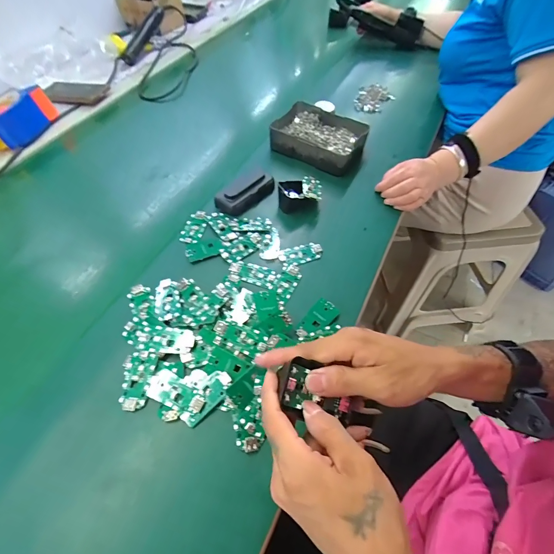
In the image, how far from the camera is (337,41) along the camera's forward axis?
3.308ft

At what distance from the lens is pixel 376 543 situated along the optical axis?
185 millimetres

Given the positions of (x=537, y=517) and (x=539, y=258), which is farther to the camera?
(x=539, y=258)

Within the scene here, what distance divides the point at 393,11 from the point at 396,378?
1004 mm

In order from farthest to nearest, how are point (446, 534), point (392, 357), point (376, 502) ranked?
1. point (446, 534)
2. point (392, 357)
3. point (376, 502)

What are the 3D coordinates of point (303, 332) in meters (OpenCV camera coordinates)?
(0.034, 0.070, 0.399)

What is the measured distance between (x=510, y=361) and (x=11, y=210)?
884 mm

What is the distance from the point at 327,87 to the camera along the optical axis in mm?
934

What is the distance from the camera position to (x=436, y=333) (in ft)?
3.81

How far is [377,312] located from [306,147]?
0.76m

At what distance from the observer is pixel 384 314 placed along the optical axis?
3.760ft

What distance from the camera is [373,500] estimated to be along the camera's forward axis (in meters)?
0.20

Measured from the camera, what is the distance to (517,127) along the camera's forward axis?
1.724 feet

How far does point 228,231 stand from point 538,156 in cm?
66.2

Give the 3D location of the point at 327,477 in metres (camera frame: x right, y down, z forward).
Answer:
(0.032, 0.126, 0.198)

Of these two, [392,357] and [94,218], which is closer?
[392,357]

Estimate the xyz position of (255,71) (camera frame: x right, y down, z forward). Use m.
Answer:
(-0.082, -0.800, 1.246)

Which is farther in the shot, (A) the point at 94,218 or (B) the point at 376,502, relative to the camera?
(A) the point at 94,218

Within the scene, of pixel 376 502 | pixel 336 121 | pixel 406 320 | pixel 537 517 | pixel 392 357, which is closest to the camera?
pixel 376 502

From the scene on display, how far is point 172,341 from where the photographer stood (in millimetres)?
382

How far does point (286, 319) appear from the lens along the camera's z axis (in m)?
0.39

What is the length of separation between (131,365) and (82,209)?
690mm

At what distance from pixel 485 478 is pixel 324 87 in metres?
0.99
